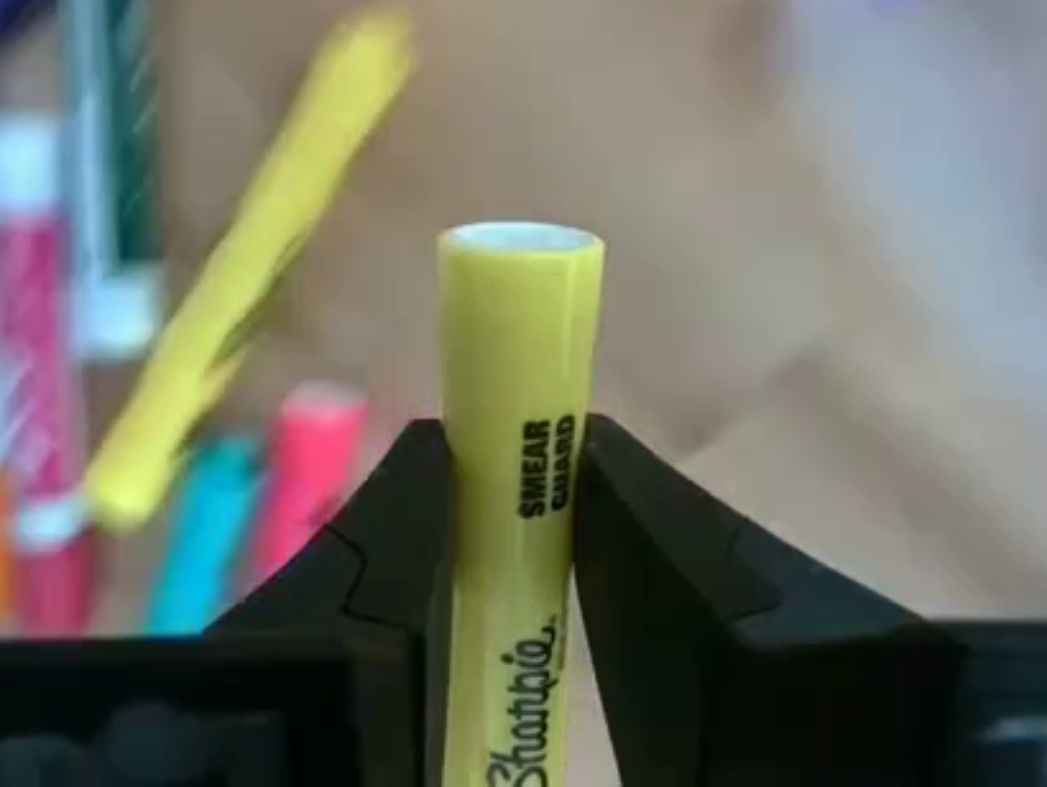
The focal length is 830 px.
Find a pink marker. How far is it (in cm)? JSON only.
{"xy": [21, 159], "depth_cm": 17.2}
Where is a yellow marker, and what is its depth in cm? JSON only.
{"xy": [366, 57], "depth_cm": 17.1}
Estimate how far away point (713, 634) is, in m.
0.062
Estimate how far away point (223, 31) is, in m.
0.182
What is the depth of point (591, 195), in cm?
18.9
